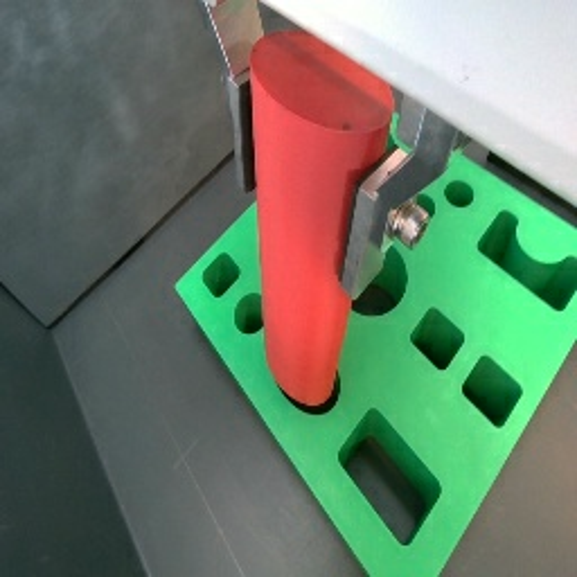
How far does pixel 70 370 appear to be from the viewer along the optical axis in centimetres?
33.1

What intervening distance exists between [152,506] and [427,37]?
28.8 cm

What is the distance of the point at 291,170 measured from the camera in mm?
119

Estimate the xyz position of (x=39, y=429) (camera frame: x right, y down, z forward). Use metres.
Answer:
(-0.182, 0.078, 0.262)

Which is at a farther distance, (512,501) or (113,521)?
(113,521)

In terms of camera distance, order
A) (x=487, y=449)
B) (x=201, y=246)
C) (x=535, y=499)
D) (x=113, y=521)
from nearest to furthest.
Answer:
(x=487, y=449)
(x=535, y=499)
(x=113, y=521)
(x=201, y=246)

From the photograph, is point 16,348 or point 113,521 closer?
point 113,521

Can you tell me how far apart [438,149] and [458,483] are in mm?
162

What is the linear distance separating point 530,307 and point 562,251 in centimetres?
4.4

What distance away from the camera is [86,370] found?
0.328 meters

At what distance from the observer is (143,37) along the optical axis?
14.25 inches

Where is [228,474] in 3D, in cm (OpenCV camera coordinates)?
(-4.1, 10.5, 27.0)

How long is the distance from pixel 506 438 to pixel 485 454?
0.014 metres

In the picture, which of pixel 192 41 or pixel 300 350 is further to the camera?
pixel 192 41

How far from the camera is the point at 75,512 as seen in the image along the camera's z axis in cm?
24.0

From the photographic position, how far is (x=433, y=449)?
20.8cm

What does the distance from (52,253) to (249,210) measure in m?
0.204

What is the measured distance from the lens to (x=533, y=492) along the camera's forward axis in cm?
23.3

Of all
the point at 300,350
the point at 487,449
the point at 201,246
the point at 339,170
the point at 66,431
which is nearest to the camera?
the point at 339,170

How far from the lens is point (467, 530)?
230 millimetres

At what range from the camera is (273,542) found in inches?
9.70

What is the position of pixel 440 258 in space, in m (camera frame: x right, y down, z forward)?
(0.116, -0.018, 0.258)

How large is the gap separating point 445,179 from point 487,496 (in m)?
0.180
